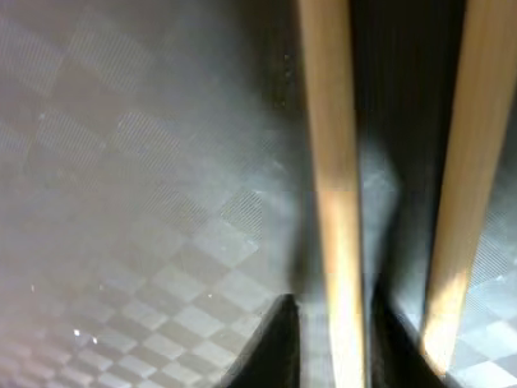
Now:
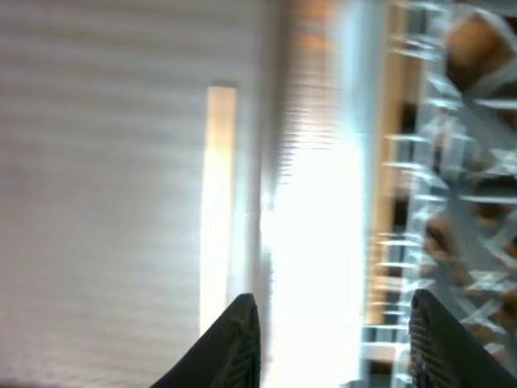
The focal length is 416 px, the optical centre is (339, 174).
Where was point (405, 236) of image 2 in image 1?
out of view
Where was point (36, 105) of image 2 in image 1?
out of view
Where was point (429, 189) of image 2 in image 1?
out of view
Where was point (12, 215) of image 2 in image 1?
out of view
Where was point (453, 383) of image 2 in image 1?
on the gripper
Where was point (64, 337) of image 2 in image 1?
[117, 380]
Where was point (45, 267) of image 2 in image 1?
[16, 267]
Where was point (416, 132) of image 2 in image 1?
out of view
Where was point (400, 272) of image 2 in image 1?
out of view
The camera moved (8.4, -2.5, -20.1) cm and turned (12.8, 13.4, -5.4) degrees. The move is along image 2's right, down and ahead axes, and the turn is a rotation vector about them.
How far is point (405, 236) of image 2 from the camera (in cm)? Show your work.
Same point in image 1: out of view, so can't triangulate
Depth by eye ≈ 24.9 cm
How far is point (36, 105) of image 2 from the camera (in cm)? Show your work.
Same point in image 1: out of view, so can't triangulate
Depth by eye ≈ 23.9 cm
